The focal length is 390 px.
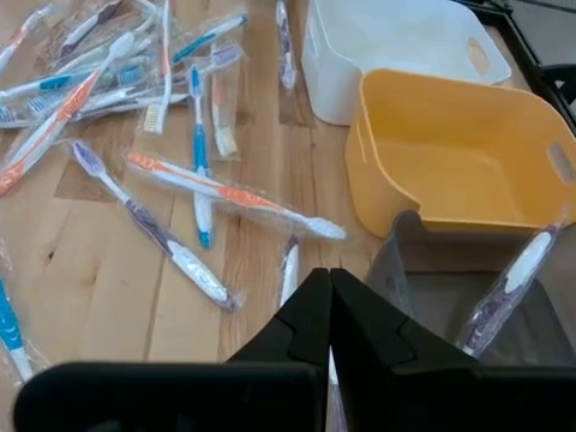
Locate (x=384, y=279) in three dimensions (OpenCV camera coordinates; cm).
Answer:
(6.5, 4.2, 26.1)

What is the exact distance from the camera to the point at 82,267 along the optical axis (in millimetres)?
274

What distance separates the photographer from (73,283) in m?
0.266

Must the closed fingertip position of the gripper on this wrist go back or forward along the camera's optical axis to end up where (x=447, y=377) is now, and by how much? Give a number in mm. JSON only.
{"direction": "back", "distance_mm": 67}

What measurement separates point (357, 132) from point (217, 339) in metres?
0.201

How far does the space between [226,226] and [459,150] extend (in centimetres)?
26.7

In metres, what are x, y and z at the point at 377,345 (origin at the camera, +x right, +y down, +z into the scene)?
(0.015, 0.021, 0.065)

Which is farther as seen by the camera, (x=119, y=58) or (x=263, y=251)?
(x=119, y=58)

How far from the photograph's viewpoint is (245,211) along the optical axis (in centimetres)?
31.3

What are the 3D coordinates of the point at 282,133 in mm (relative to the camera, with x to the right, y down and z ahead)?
(-5, -81, 387)

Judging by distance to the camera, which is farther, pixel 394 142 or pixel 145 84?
pixel 394 142

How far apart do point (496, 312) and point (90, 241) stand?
0.296m

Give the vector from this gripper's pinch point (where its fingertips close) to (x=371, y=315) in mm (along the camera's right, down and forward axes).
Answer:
(4, 0, -34)

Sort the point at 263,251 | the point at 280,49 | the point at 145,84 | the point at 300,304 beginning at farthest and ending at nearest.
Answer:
the point at 280,49 > the point at 145,84 > the point at 263,251 > the point at 300,304

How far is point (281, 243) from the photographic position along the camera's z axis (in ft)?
1.041

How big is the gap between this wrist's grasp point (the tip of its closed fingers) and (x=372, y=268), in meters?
0.191

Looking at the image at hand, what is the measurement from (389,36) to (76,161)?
1.243 feet

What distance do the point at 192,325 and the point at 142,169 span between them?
140 mm

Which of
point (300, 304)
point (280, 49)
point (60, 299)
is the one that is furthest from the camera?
point (280, 49)

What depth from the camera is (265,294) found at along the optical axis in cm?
29.1

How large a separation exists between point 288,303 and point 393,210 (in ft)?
0.724

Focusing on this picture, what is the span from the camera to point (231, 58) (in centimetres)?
41.3

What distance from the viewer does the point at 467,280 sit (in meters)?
0.332

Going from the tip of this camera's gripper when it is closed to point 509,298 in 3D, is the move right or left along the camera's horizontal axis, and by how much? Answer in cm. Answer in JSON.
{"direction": "right", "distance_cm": 14.7}

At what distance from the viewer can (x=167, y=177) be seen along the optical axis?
0.319m

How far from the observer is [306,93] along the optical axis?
0.428 m

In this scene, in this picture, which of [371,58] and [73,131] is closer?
[73,131]
